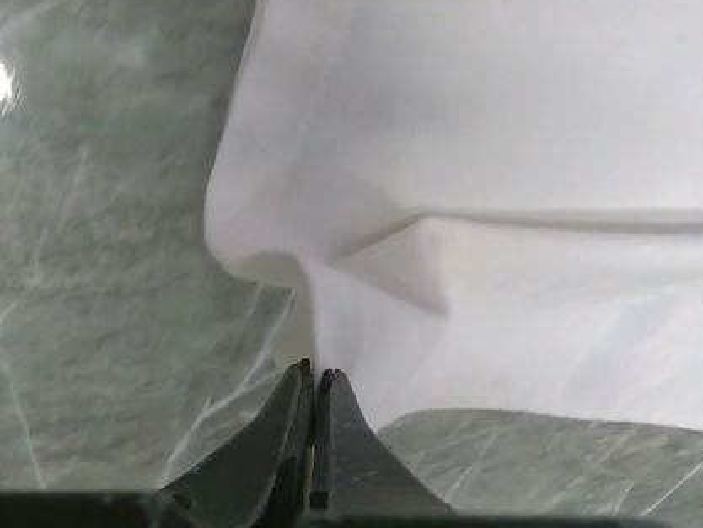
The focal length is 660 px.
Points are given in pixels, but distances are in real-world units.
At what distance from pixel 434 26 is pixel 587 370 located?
0.168 metres

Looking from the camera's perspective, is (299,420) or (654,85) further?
(654,85)

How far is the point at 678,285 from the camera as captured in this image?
267 mm

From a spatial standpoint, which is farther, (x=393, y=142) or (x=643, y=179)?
(x=643, y=179)

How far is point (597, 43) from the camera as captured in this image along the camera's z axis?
0.640 feet

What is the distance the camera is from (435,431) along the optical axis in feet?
0.897

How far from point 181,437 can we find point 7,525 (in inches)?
8.26

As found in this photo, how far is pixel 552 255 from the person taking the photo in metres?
0.235

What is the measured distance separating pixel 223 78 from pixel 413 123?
56 mm

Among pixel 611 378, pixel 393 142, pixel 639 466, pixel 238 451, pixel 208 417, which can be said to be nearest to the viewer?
pixel 238 451

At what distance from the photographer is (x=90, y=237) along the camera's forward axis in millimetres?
180

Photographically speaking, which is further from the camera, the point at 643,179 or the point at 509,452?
the point at 509,452

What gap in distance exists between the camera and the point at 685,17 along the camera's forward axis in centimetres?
19.9

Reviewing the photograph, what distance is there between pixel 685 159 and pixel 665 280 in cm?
5.4

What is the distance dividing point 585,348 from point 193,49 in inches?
7.64

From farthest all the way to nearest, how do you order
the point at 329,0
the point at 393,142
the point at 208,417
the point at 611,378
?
1. the point at 611,378
2. the point at 208,417
3. the point at 393,142
4. the point at 329,0

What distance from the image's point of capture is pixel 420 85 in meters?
0.186

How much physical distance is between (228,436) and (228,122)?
0.119 meters

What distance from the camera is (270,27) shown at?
16.5 cm

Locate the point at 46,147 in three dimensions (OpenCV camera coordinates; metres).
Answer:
(-0.075, -0.029, 0.164)

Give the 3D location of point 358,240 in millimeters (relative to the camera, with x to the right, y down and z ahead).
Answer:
(2, -7, 209)

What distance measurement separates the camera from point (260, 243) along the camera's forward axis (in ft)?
0.643

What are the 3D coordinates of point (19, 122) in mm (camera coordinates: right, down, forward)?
(-79, -34, 159)
